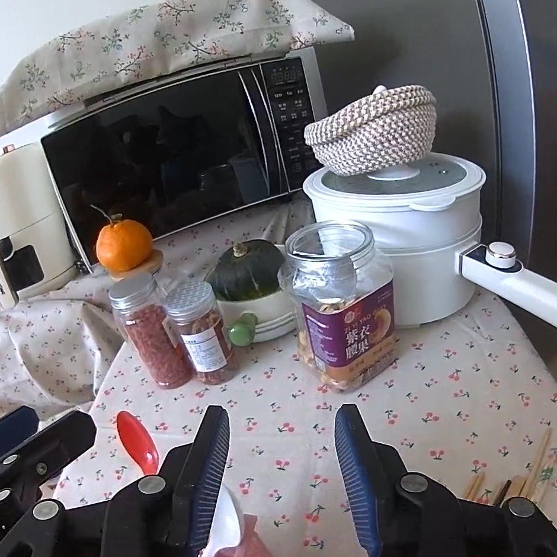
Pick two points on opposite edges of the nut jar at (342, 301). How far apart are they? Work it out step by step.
Actual size: about 17.9 cm
Edge pixels: (322, 221), (364, 383)
Size in pixels = sqrt((364 - 322)^2 + (383 - 221)^2) = 167 px
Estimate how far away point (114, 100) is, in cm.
43.3
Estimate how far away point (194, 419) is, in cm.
40.3
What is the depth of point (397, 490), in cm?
7.7
